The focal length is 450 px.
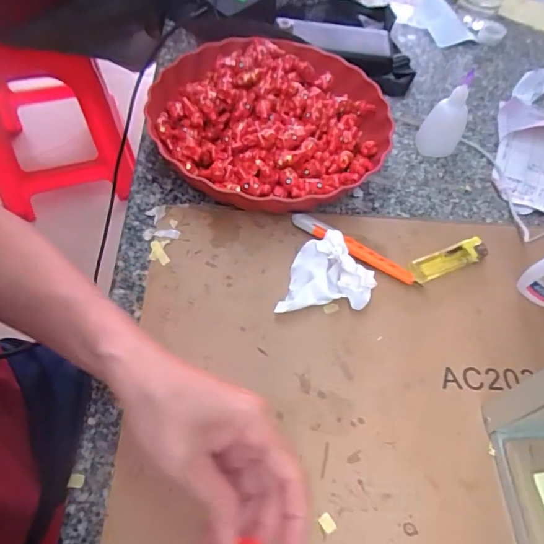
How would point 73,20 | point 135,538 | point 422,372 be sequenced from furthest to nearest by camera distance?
point 73,20, point 422,372, point 135,538

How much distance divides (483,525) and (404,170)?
342 millimetres

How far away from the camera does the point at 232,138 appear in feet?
1.49

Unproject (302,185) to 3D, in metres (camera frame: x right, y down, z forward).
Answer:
(0.027, -0.078, 0.411)

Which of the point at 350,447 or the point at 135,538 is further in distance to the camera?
the point at 350,447

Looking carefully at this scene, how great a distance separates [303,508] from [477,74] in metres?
0.60

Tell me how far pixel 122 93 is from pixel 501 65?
122.8 centimetres

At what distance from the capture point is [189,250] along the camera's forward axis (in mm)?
408

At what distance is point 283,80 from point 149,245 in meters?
0.22

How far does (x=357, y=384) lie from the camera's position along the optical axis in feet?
1.16

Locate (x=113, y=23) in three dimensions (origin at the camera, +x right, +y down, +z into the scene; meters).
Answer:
(-0.351, -0.549, 1.003)

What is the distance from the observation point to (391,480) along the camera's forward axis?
12.48 inches

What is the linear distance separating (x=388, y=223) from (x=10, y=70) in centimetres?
104.9

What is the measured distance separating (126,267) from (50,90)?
46.59 inches

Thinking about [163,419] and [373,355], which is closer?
[163,419]

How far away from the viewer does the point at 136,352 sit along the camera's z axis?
26.0 centimetres

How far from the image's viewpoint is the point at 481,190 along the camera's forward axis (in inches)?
19.38

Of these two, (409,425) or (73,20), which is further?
(73,20)

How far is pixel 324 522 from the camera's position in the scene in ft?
0.98

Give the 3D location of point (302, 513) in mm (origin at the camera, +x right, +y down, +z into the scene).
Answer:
(15, 123, 231)

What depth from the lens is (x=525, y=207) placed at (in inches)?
18.89

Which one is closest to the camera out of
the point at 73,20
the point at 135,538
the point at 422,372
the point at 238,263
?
the point at 135,538

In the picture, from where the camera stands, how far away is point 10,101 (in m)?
1.35
